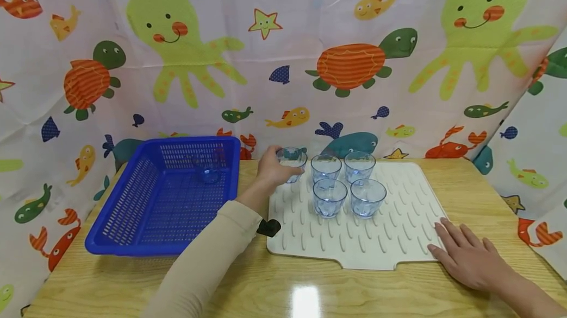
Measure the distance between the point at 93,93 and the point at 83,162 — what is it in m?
0.18

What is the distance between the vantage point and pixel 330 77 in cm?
59.7

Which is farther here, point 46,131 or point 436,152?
point 436,152

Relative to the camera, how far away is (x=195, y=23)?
510 millimetres

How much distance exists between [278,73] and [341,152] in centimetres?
31.0

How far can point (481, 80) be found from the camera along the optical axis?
601 mm

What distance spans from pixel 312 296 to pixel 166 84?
23.09 inches

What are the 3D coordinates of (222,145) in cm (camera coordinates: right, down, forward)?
(-16.4, -4.2, 69.7)

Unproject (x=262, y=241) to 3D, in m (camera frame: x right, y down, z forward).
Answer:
(-0.046, 0.199, 0.570)

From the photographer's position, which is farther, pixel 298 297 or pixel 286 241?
pixel 286 241

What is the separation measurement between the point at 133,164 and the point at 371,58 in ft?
1.98

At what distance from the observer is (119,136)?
68.8cm

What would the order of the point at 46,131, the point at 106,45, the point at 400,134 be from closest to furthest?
1. the point at 46,131
2. the point at 106,45
3. the point at 400,134

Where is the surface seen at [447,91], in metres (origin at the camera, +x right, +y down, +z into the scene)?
(0.370, -0.170, 0.625)

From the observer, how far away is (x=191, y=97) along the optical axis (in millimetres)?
625

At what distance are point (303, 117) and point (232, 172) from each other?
0.24m

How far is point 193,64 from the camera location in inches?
22.47

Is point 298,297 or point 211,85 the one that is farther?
point 211,85

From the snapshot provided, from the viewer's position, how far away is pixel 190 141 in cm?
68.7

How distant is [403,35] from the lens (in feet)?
1.75

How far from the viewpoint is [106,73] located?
579 mm

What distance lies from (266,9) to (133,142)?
0.52 m

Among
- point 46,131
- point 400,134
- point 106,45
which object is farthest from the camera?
point 400,134
